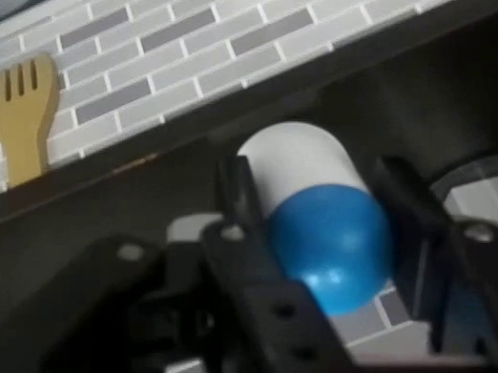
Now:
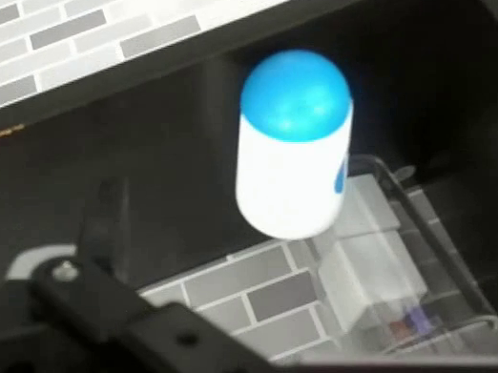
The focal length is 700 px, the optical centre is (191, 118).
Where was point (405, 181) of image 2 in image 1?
out of view
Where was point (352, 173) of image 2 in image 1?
[489, 174]
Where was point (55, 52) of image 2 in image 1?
[167, 54]
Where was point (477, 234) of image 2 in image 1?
out of view
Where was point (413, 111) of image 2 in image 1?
out of view
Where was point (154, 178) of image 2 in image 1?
hidden
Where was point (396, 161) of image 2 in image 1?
out of view
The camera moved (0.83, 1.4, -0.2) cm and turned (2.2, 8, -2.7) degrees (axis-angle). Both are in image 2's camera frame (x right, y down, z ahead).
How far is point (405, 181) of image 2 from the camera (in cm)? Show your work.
In image 1: out of view, so can't triangulate
Depth ≈ 27.5 cm
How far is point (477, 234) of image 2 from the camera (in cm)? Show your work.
In image 1: out of view, so can't triangulate
Depth ≈ 24.2 cm
